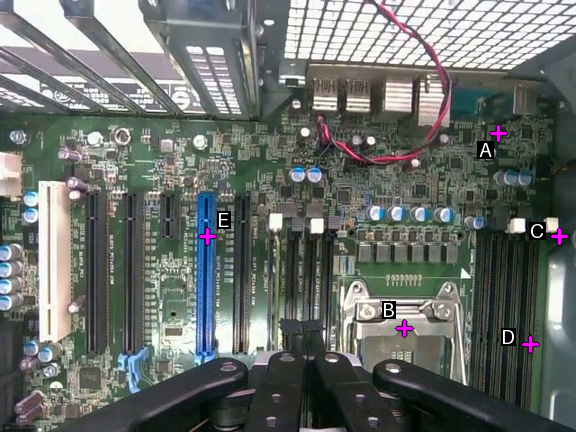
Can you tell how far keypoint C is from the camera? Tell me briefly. Its depth is about 21.1 centimetres.
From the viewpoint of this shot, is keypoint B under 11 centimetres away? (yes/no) no
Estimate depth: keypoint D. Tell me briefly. Somewhere near 21.5 centimetres.
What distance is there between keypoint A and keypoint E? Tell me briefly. 18.3 centimetres
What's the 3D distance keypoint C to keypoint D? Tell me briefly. Just about 6.8 centimetres.
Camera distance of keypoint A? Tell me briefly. I'd say 21.2 centimetres.
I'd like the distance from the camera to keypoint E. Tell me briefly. Somewhere near 19.6 centimetres.
